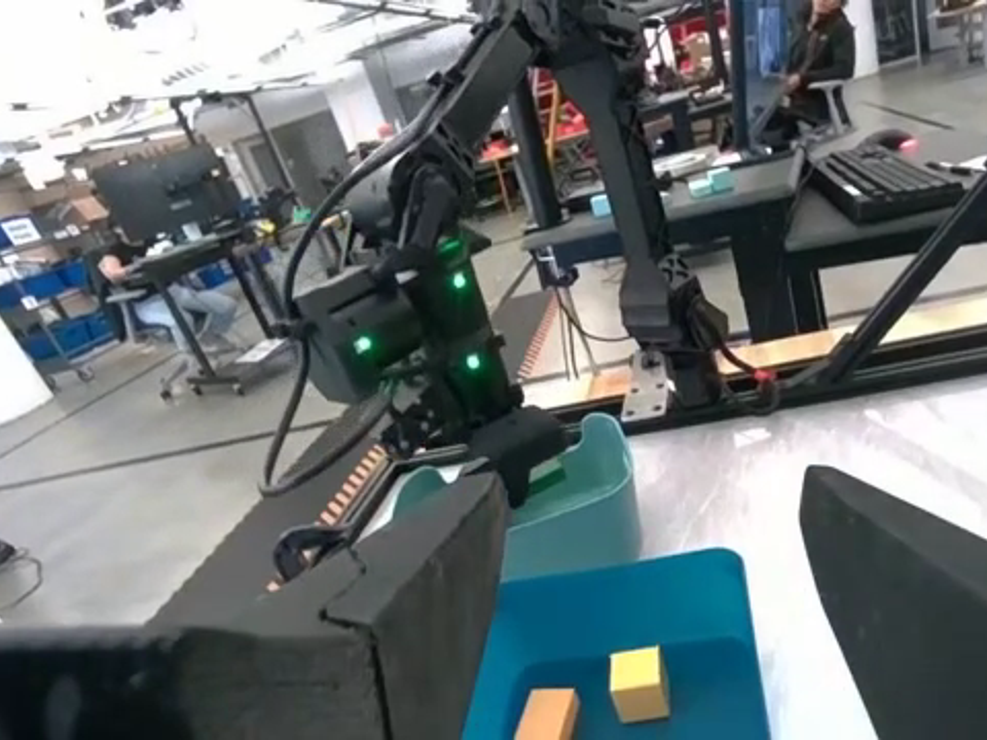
Per the end effector's camera, does it need to go up or down to point at the blue bin at column 669, row 603?
Answer: Down.
From the jaws, how far left or right is the blue bin at column 669, row 603 in cm?
Answer: Right 3.8 cm.
How far should the end effector advance along its axis to be level with the blue bin at column 669, row 603 in cm?
Answer: 27.4 cm.
How far away from the fingertips is the block at column 638, row 677 in cm?
Answer: 33.4 cm.
